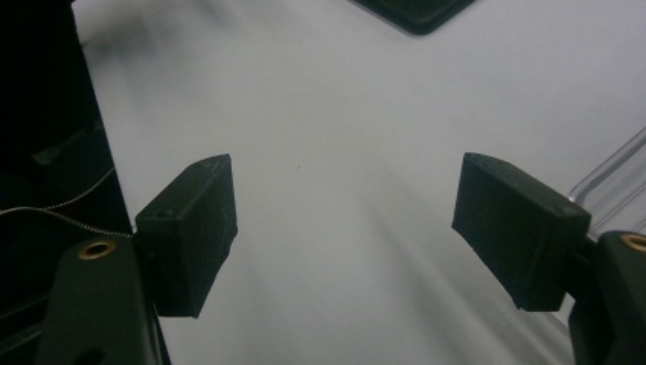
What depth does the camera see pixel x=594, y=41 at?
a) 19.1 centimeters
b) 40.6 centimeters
a
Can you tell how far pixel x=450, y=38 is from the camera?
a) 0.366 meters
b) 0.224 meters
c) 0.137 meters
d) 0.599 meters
b
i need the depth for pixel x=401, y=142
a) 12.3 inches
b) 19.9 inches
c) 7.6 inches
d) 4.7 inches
c
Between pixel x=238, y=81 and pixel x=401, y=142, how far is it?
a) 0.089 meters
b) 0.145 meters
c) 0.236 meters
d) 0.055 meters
b
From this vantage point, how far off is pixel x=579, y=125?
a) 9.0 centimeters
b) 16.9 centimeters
b
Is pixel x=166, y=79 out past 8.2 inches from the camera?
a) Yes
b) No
a
